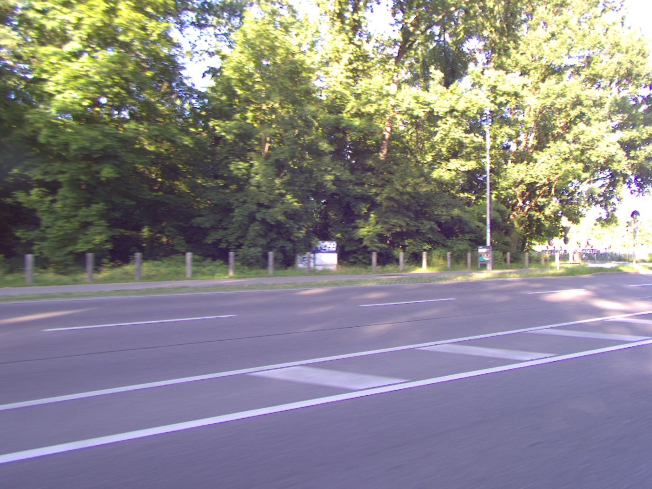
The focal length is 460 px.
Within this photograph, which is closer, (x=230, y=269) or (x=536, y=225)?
(x=230, y=269)

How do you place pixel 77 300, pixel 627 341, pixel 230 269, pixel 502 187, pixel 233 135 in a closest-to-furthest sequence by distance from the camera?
pixel 627 341
pixel 77 300
pixel 230 269
pixel 233 135
pixel 502 187

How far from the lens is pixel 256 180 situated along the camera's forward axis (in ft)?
64.1

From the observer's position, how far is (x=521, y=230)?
30866 millimetres

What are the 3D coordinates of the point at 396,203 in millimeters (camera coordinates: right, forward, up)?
(3561, 23481, 1987)

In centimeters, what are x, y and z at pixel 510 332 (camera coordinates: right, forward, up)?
(286, 725, -132)

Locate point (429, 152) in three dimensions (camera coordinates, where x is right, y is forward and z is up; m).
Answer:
(5.93, 26.56, 5.12)

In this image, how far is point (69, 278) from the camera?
13.7 m

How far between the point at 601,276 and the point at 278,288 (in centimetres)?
1303

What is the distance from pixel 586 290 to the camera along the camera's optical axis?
1333 cm

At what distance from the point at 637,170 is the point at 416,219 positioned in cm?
1546

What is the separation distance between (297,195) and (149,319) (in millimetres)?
13007

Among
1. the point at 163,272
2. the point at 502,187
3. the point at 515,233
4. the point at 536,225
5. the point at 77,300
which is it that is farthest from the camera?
the point at 536,225

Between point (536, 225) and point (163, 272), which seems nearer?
point (163, 272)

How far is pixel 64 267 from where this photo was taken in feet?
55.1

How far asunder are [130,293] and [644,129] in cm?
2568

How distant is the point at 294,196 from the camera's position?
20179 millimetres

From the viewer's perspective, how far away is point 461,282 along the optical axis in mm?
14387

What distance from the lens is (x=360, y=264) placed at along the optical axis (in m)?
21.5

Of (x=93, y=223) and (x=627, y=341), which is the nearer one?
(x=627, y=341)

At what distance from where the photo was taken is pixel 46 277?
13601mm

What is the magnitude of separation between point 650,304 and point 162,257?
16409 mm

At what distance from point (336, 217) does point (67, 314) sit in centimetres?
1695
